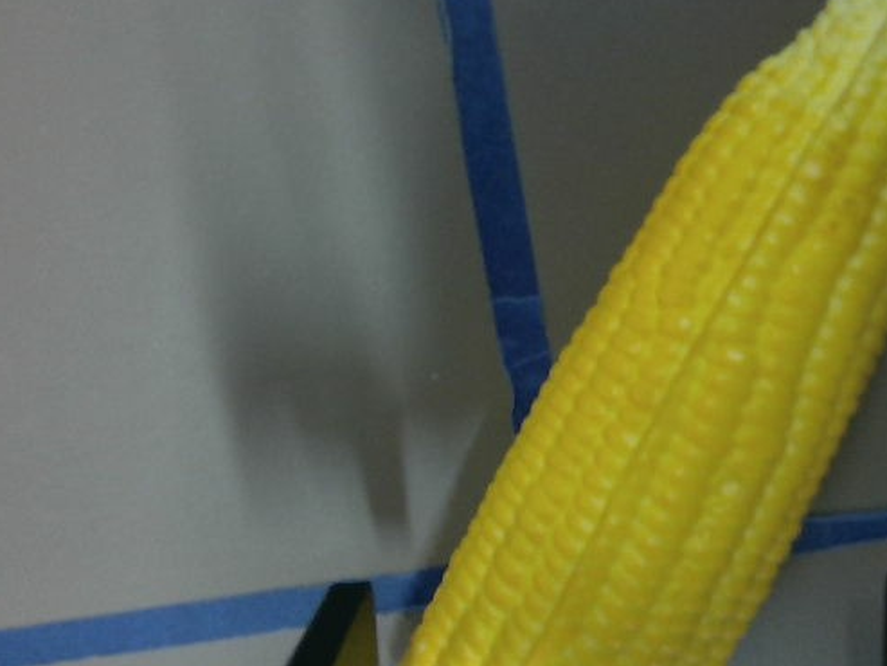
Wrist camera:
**With depth held fixed, what translation aligns the gripper with the corn located at (769, 330)? In meters, please.**
0.020 m to the right; 0.056 m up.

